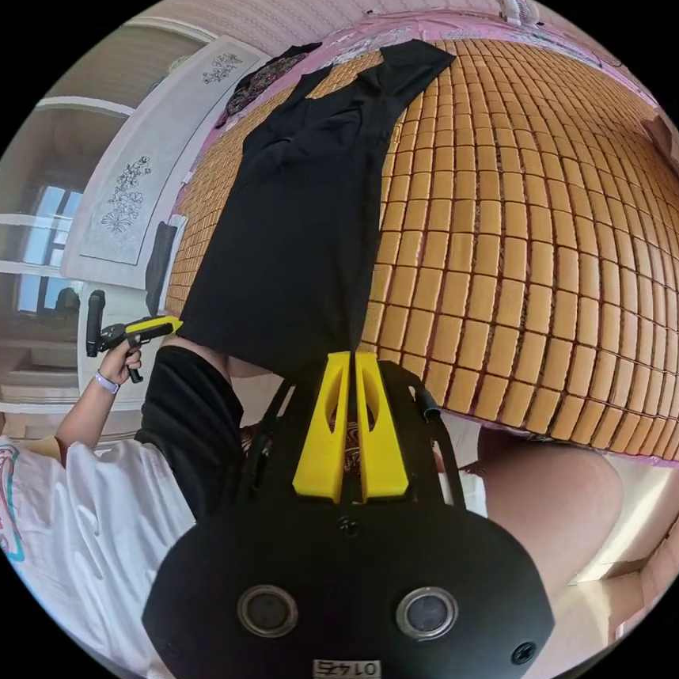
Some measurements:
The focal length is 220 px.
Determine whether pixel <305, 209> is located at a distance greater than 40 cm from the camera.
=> no
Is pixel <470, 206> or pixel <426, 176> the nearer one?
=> Pixel <470, 206>.
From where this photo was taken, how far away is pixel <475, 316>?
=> Roughly 14.7 cm from the viewpoint.
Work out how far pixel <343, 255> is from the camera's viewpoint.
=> Maybe 21.5 cm.
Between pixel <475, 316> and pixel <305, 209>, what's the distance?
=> About 22.0 cm, straight-line.
